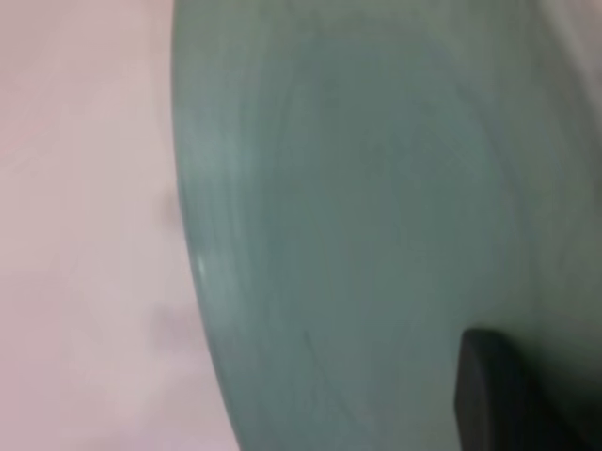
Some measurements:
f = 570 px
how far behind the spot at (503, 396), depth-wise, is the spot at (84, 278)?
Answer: 0.238 meters
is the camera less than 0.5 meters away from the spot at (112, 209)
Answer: yes
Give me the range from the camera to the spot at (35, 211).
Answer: 0.326 meters
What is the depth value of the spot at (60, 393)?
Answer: 0.336 meters
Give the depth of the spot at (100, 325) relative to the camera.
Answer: 0.338 meters
